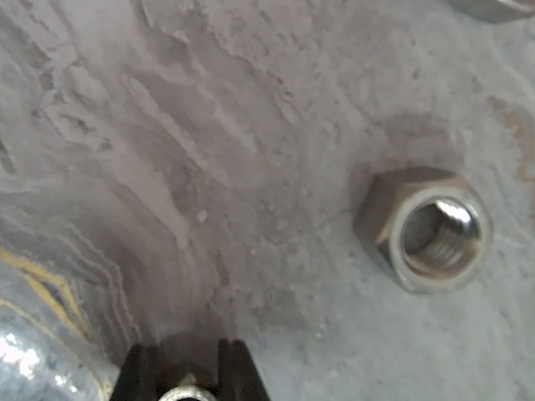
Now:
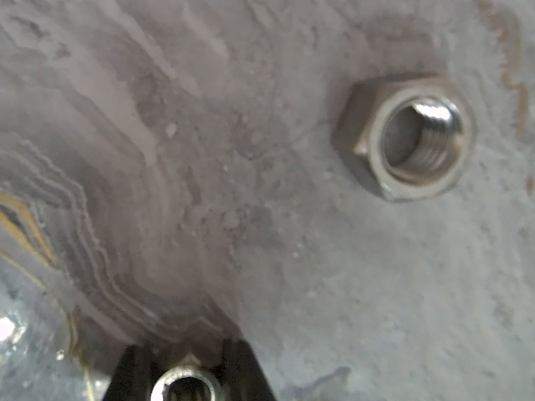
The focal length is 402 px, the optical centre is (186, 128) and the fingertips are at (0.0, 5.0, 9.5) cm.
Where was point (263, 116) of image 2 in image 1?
[289, 205]
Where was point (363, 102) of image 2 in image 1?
[384, 198]
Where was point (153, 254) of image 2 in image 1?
[182, 331]
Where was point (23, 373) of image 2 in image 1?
out of view
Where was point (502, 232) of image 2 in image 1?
[522, 318]
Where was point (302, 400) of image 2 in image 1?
out of view
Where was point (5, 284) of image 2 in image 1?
[44, 355]
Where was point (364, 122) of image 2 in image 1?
[385, 218]
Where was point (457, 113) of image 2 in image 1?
[475, 215]
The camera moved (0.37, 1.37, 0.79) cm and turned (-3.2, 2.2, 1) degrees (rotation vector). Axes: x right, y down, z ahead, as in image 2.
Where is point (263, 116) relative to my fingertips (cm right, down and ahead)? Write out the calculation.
Match in image 1: (289, 205)
Lens distortion: small, but non-square pixels can throw off triangulation
Depth ≈ 8.9 cm
Right of the camera = (x − centre x) × depth ÷ focal length = (263 − 186) × 8.9 ÷ 402 = 1.7 cm
Down from the camera = (y − centre y) × depth ÷ focal length = (116 − 128) × 8.9 ÷ 402 = -0.3 cm
From the fingertips = (right, down, depth) − fingertips = (1.7, -0.3, 8.9) − (0.0, 5.0, 9.5) = (1.7, -5.3, -0.6) cm
If I closed now, would that point be between the fingertips? no
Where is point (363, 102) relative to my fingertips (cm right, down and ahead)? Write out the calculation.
Match in image 1: (384, 198)
Lens distortion: small, but non-square pixels can throw off triangulation
Depth ≈ 8.4 cm
Right of the camera = (x − centre x) × depth ÷ focal length = (363 − 186) × 8.4 ÷ 402 = 3.7 cm
Down from the camera = (y − centre y) × depth ÷ focal length = (102 − 128) × 8.4 ÷ 402 = -0.5 cm
From the fingertips = (right, down, depth) − fingertips = (3.7, -0.5, 8.4) − (0.0, 5.0, 9.5) = (3.7, -5.5, -1.1) cm
If I closed now, would that point be between the fingertips? no
